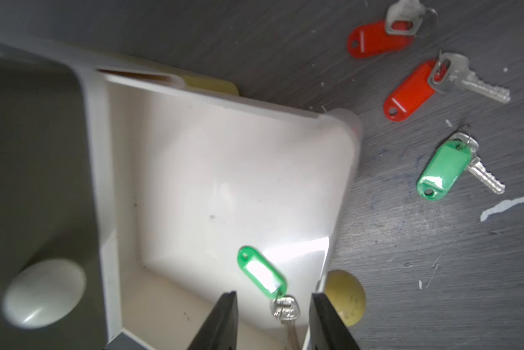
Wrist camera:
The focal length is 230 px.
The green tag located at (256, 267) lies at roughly 18 centimetres from the camera.
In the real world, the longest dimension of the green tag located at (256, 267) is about 5 centimetres.
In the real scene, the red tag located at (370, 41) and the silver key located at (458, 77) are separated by 7 centimetres, point to point.
